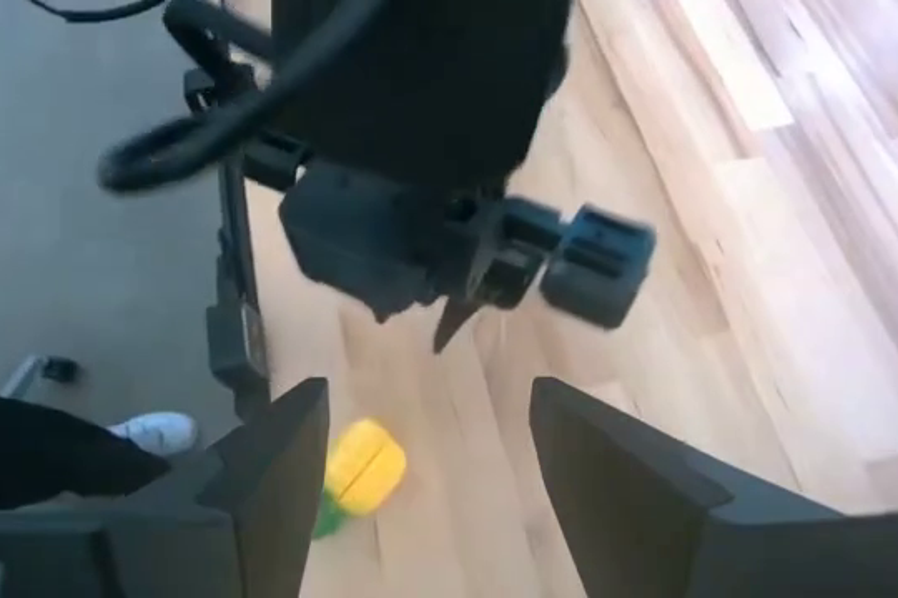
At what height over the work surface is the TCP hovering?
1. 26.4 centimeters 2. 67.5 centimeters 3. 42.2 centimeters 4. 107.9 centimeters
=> 1
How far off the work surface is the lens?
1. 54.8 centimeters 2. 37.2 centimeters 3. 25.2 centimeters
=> 2
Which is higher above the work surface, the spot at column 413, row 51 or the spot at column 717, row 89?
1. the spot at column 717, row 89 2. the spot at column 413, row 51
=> 2
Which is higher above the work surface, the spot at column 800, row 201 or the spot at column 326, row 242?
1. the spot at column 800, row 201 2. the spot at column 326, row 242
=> 2
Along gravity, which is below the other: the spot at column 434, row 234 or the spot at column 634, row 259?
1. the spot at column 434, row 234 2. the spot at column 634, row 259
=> 2
